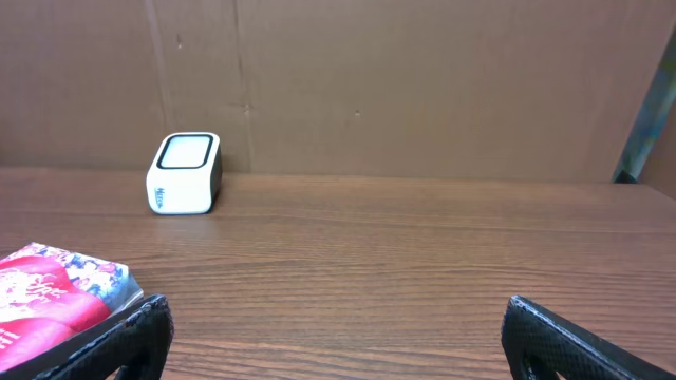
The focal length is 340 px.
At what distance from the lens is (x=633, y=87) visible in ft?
1.832

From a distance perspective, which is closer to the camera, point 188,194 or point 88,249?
point 88,249

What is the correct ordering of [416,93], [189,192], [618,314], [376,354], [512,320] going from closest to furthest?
[512,320], [376,354], [618,314], [189,192], [416,93]

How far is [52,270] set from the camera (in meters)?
0.295

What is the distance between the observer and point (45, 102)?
61.2cm

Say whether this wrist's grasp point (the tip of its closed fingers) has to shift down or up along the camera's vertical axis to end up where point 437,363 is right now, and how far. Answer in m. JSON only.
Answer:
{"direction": "down", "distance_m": 0.112}

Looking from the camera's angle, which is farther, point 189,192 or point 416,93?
point 416,93

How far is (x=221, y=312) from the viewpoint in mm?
333

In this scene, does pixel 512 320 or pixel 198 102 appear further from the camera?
pixel 198 102

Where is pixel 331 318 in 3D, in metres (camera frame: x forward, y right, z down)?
(0.330, -0.004, 0.125)

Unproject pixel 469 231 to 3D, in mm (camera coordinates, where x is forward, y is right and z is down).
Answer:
(473, 186, 60)

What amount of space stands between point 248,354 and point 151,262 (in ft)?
0.616

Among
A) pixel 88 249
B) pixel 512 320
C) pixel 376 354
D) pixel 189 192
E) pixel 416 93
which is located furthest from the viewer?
pixel 416 93

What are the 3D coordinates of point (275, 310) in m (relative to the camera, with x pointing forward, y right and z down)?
(0.337, -0.059, 0.121)

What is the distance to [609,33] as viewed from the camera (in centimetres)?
52.5

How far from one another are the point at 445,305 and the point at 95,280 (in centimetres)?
32.2

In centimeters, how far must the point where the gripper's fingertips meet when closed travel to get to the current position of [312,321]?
24.9

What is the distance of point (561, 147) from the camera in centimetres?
60.6

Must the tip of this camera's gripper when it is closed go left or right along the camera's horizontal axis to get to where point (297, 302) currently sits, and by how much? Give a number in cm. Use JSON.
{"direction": "left", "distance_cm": 3.8}

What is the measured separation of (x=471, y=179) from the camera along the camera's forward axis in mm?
636

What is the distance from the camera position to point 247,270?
390 millimetres

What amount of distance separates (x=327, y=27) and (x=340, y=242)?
33.8cm

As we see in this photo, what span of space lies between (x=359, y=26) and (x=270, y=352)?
47.4cm

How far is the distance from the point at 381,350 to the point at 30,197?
596mm

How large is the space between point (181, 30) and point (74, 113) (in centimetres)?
26.4

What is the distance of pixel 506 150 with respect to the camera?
0.613 metres

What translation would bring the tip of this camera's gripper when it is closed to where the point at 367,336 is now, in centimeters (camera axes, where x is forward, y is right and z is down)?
(21.6, 2.9, 9.9)
